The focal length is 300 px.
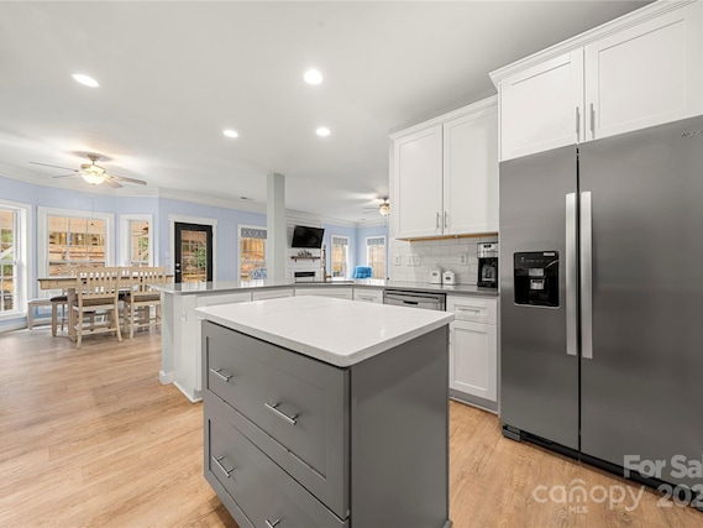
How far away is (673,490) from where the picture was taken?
4.54ft

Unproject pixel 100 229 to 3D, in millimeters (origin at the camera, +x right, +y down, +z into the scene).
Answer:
(-4890, -672, 5946)

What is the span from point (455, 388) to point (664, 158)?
1.90 metres

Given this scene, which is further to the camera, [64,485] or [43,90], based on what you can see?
[43,90]

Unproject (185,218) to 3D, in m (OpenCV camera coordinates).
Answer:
(-3.56, -0.98, 6.53)

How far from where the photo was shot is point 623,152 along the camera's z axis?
148 cm

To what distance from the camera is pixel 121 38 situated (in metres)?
1.98

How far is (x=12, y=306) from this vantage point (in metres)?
4.97

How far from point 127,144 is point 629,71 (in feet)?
15.9

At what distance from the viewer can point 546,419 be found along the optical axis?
5.62ft

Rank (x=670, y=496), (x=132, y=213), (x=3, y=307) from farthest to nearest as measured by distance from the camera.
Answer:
(x=132, y=213)
(x=3, y=307)
(x=670, y=496)

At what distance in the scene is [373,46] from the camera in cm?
202

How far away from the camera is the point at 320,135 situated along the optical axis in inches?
137

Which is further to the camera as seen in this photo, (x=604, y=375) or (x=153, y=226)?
(x=153, y=226)

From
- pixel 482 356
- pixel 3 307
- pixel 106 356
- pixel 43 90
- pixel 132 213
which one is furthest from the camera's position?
pixel 132 213

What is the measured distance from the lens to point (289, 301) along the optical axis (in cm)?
163

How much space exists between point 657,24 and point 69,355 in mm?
5901

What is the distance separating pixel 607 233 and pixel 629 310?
398 millimetres

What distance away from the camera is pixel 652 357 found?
1399 mm

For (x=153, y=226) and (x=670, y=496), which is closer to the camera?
(x=670, y=496)

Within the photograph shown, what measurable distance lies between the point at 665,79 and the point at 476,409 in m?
2.29

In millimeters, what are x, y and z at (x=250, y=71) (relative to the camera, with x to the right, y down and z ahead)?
(-771, -1469, 2308)

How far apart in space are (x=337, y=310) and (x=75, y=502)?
1.56 meters
